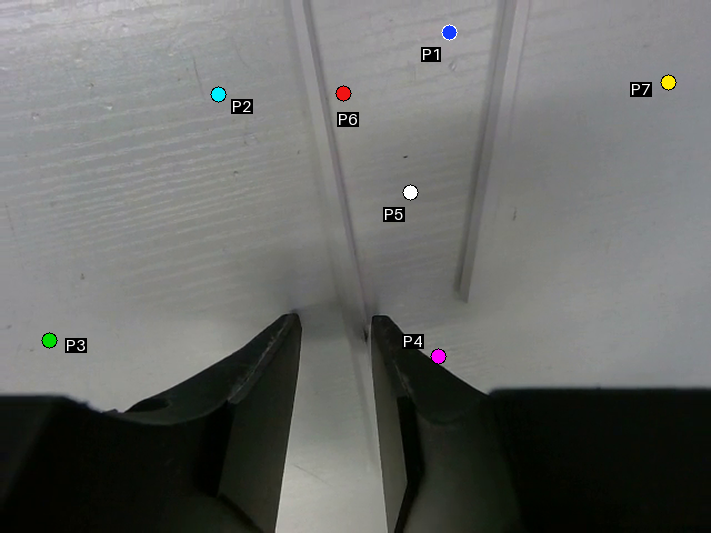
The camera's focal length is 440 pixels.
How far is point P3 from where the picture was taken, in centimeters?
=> 13.9 cm
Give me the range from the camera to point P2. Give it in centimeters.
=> 11.7 cm
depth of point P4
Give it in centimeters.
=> 16.2 cm
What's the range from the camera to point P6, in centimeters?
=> 12.1 cm
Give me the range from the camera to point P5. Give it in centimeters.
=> 13.5 cm
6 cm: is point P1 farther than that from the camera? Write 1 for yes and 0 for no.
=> 1
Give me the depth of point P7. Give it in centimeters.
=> 13.2 cm
